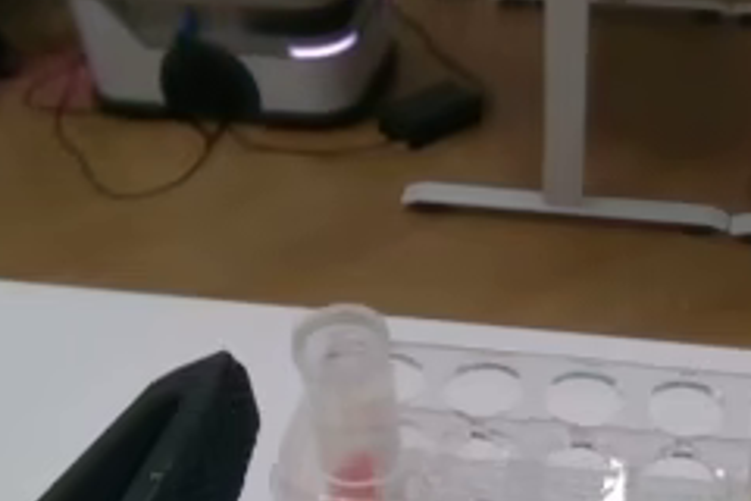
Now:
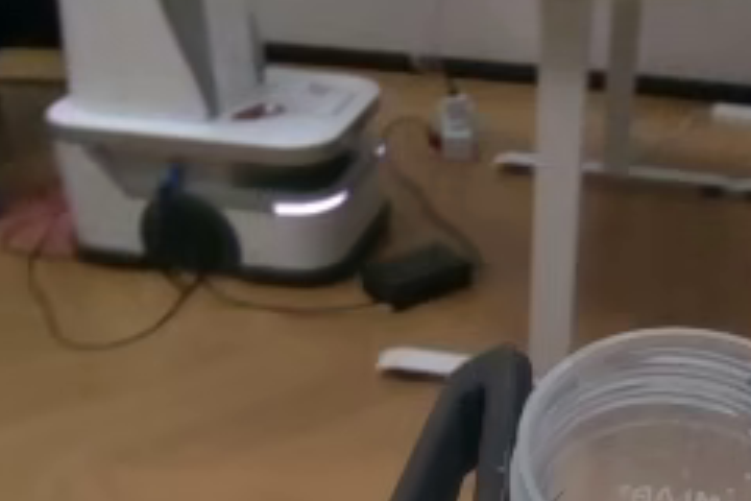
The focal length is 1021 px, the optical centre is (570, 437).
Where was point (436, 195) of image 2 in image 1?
[438, 32]
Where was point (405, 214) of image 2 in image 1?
[411, 53]
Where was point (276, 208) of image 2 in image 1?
[292, 52]
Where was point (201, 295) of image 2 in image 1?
[227, 142]
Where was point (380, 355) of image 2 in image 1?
[403, 191]
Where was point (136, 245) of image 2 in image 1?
[157, 96]
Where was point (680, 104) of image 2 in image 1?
out of view
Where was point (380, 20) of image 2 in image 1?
out of view
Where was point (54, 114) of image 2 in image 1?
out of view
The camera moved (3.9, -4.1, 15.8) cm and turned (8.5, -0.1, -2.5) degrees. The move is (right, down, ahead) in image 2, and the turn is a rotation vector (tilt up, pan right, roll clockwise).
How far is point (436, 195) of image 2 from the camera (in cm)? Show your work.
In image 1: (438, 32)
Lens distortion: small
With the camera's turn undone = (438, 32) rotated by (-8.5, 0.1, 2.5) degrees = (460, 194)
Disparity in x = 460 - 436 = 24 px
Pixels from centre = 460 - 570 = -110 px
Depth = (focal length * move right - pixels from centre * move ahead) / disparity = (1021 * 3.9 - (-110) * 15.8) / 24 = (3981.9 - (-1738)) / 24 = 5719.9 / 24 = 238.3 cm
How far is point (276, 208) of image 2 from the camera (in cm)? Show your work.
In image 1: (292, 52)
Lens distortion: small
With the camera's turn undone = (292, 52) rotated by (-8.5, 0.1, 2.5) degrees = (319, 206)
Disparity in x = 319 - 276 = 43 px
Pixels from centre = 319 - 570 = -251 px
Depth = (focal length * move right - pixels from centre * move ahead) / disparity = (1021 * 3.9 - (-251) * 15.8) / 43 = (3981.9 - (-3965.8)) / 43 = 7947.7 / 43 = 184.8 cm
